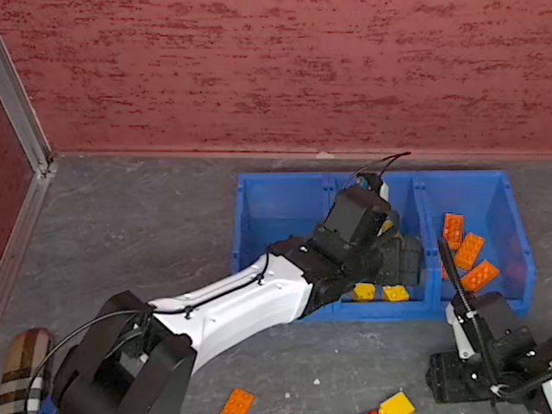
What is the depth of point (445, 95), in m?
1.148
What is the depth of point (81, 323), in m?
1.009
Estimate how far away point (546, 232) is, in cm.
112.4
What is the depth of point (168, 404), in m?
0.513
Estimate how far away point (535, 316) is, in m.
1.030
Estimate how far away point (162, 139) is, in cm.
124.4
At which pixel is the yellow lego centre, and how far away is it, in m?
(396, 410), 0.891 m
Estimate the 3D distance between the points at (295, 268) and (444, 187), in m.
0.489
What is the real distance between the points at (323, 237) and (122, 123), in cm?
65.6
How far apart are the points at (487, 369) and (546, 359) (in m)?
0.071
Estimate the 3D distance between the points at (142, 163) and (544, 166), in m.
0.792
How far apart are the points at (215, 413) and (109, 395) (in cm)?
41.3
